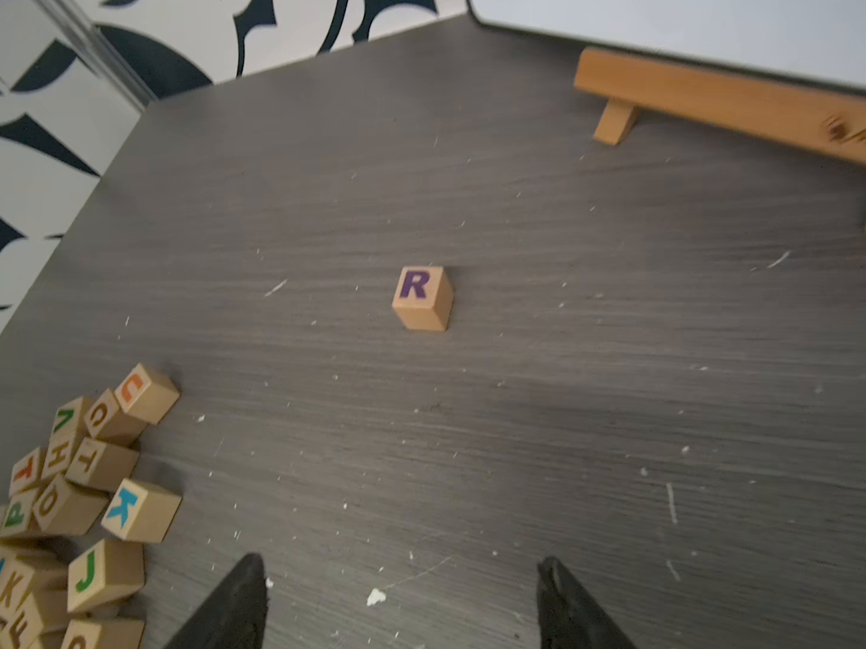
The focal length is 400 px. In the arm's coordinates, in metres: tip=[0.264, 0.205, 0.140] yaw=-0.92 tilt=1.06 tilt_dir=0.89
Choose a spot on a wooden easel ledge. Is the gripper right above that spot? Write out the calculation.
Wooden easel ledge: at (843, 131)
Where the gripper would land: (520, 593)
Gap right in the picture: about 0.173 m
Gap up in the picture: about 0.163 m
Picture right, in the arm's axes = (cos(yaw), sin(yaw)) = (cos(-0.92), sin(-0.92)) = (0.606, -0.796)
Picture up, in the arm's axes = (-sin(yaw), cos(yaw)) = (0.796, 0.606)
Move = gap right * picture right + gap up * picture up = 0.173 * (0.606, -0.796) + 0.163 * (0.796, 0.606) = (0.235, -0.039) m
Target = tip + move = (0.264, 0.205) + (0.235, -0.039) = (0.499, 0.166) m
Length of the move = sqrt(0.235^2 + (-0.039)^2) = 0.238 m
Lined up (within 0.02 m)? 0.238 >= 0.02, so no
